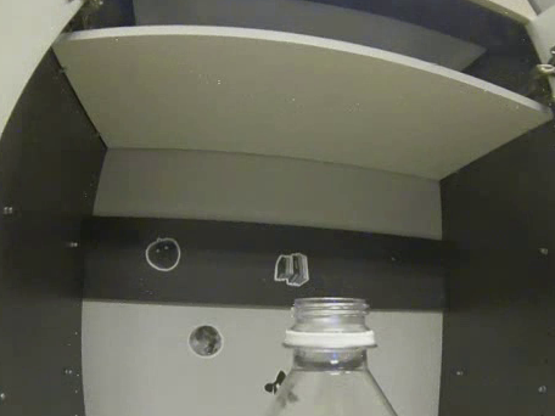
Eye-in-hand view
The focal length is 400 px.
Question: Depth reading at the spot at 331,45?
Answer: ~12.7 in

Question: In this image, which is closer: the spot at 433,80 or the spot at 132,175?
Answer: the spot at 433,80

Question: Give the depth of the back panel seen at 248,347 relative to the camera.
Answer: ~17.4 in

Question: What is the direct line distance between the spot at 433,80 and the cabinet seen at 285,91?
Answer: ~5.7 in

